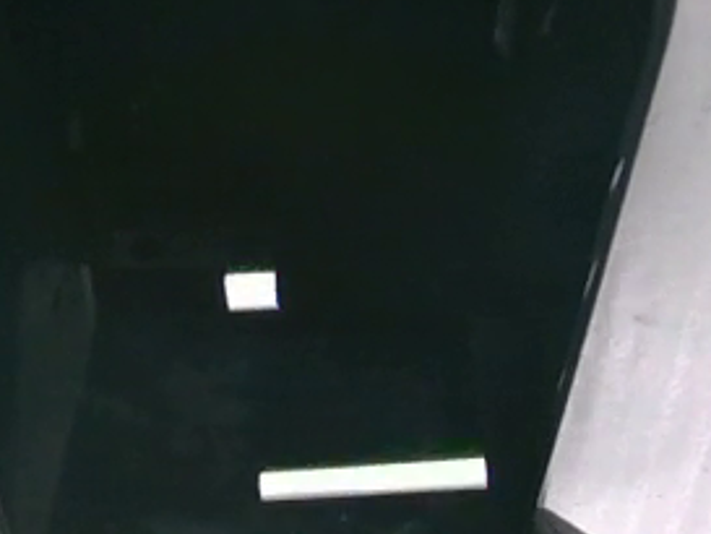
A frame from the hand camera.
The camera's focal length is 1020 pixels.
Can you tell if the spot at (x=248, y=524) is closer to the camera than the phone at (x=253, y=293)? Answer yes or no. No
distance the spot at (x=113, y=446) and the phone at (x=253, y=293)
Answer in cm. 2.9 centimeters
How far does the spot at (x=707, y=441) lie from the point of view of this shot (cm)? 13.7 centimeters
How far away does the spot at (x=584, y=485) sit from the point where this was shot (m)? 0.142 meters
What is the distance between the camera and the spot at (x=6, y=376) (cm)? 11.1 centimeters
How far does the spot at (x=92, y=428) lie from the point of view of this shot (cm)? 11.8 centimeters
